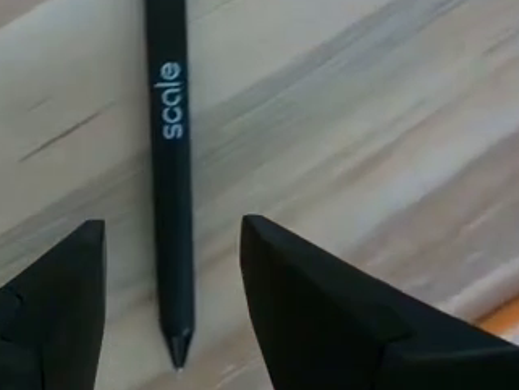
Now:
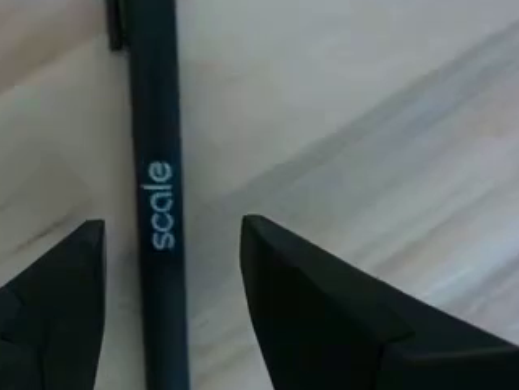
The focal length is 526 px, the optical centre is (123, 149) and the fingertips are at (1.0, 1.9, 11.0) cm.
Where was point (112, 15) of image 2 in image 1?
out of view
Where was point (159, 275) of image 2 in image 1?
[172, 165]
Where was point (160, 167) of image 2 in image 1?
[171, 67]
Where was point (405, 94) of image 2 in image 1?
[377, 15]
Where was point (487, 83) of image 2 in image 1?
[446, 8]
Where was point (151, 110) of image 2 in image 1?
[162, 21]
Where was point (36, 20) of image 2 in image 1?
out of view
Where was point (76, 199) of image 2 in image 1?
[97, 102]
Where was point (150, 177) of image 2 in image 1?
[161, 76]
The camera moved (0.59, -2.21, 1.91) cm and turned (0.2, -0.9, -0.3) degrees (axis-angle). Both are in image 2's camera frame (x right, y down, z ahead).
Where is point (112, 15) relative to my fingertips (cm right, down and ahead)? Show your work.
Match in image 1: out of view, so can't triangulate
Depth ≈ 10.6 cm
Right of the camera = (x - centre x) × depth / focal length = (112 - 123) × 10.6 / 526 = -0.2 cm
Down from the camera = (y - centre y) × depth / focal length = (15 - 149) × 10.6 / 526 = -2.7 cm
From the fingertips = (right, down, depth) - fingertips = (-0.2, -2.7, 10.6) - (1.0, 1.9, 11.0) = (-1.2, -4.6, -0.4) cm
Between the fingers? no
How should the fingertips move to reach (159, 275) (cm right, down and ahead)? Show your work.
Match in image 1: (172, 165)
Lens distortion: small
With the camera's turn undone = (172, 165) rotated by (-0.2, 0.9, 0.3) degrees = (180, 167)
Disparity in y = 167 - 275 = -108 px
Pixels from centre = 167 - 149 = 18 px
Depth = (focal length × move down - pixels from centre × move ahead) / disparity = (526 × (-2.21) - 18 × 1.91) / (-108) = (-1162.46 - 34.38) / (-108) = -1196.84 / (-108) = 11.1 cm
Right of the camera = (x - centre x) × depth / focal length = (159 - 123) × 11.1 / 526 = 0.8 cm
Down from the camera = (y - centre y) × depth / focal length = (275 - 149) × 11.1 / 526 = 2.7 cm
From the fingertips = (right, down, depth) - fingertips = (0.8, 2.7, 11.1) - (1.0, 1.9, 11.0) = (-0.2, 0.8, 0.1) cm
Between the fingers? yes
